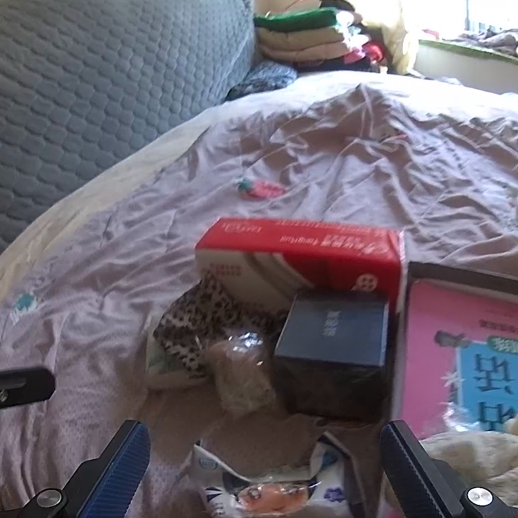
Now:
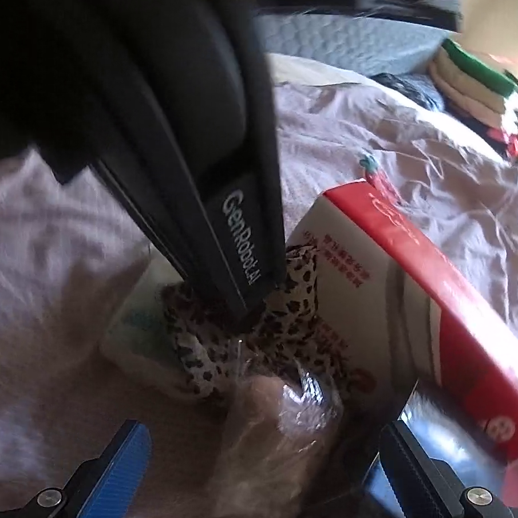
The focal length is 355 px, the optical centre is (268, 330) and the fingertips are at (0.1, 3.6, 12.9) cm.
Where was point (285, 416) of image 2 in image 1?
[231, 353]
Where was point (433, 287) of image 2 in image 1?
[272, 249]
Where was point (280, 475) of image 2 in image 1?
[250, 381]
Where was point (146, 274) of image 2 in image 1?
[148, 340]
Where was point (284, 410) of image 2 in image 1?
[228, 351]
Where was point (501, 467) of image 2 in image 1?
[387, 301]
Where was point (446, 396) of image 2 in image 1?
[321, 291]
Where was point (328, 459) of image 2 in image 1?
[271, 363]
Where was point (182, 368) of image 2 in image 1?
[184, 365]
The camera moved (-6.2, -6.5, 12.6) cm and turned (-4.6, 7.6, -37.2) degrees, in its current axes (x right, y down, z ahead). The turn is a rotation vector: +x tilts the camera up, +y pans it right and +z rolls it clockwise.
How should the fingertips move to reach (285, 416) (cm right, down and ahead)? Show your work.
Same point in image 1: (231, 353)
Lens distortion: small
Without the rotation = (231, 353) rotated by (4.6, -7.6, 37.2) degrees = (188, 284)
Disparity in y = 284 - 416 = -132 px
Pixels from centre = 284 - 330 = -46 px
Depth = (focal length · move down - pixels from centre · move ahead) / disparity = (355 · (-6.5) - (-46) · 12.6) / (-132) = (-2307.5 - (-579.6)) / (-132) = -1727.9 / (-132) = 13.1 cm
Right of the camera = (x - centre x) · depth / focal length = (285 - 268) · 13.1 / 355 = 0.6 cm
Down from the camera = (y - centre y) · depth / focal length = (416 - 330) · 13.1 / 355 = 3.2 cm
From the fingertips = (right, down, depth) - fingertips = (0.6, 3.2, 13.1) - (0.1, 3.6, 12.9) = (0.5, -0.4, 0.2) cm
Between the fingers? yes
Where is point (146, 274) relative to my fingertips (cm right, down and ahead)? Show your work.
Same point in image 1: (148, 340)
Lens distortion: small
Without the rotation = (148, 340) rotated by (4.6, -7.6, 37.2) degrees = (124, 218)
Disparity in y = 218 - 274 = -56 px
Pixels from centre = 218 - 330 = -112 px
Depth = (focal length · move down - pixels from centre · move ahead) / disparity = (355 · (-6.5) - (-112) · 12.6) / (-56) = (-2307.5 - (-1411.2)) / (-56) = -896.3 / (-56) = 16.0 cm
Right of the camera ≈ -5.8 cm
Down from the camera ≈ -2.7 cm
From the fingertips = (right, down, depth) - fingertips = (-5.8, -2.7, 16.0) - (0.1, 3.6, 12.9) = (-5.9, -6.3, 3.1) cm
Between the fingers? no
